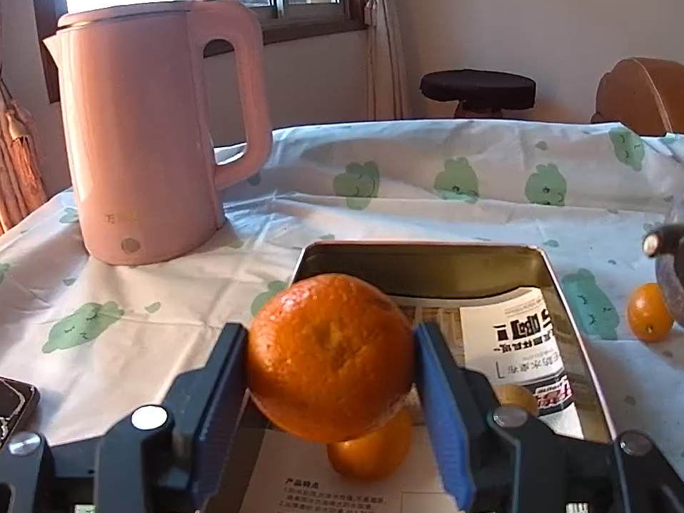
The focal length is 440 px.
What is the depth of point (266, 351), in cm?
10.2
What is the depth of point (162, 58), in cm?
30.5
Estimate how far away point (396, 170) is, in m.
0.422
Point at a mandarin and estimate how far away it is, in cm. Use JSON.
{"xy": [328, 345], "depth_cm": 10.0}
